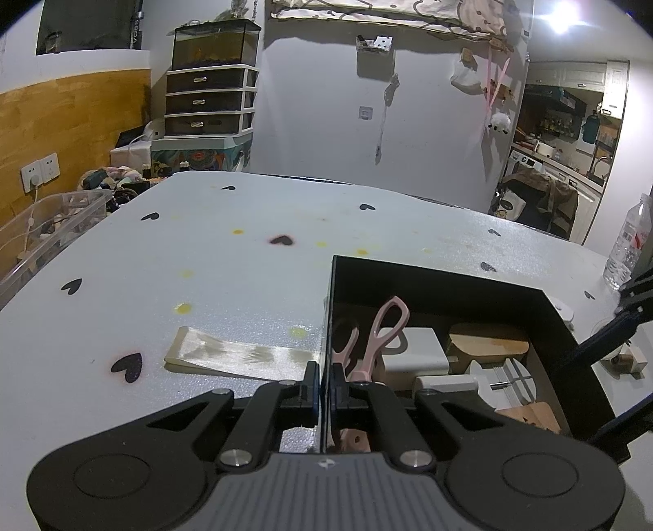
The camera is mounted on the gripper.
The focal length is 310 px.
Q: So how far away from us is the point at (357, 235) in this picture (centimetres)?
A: approx. 40.5 cm
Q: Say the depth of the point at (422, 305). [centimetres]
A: approx. 24.1 cm
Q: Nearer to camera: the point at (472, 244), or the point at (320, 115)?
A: the point at (472, 244)
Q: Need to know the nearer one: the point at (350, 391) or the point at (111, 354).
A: the point at (350, 391)
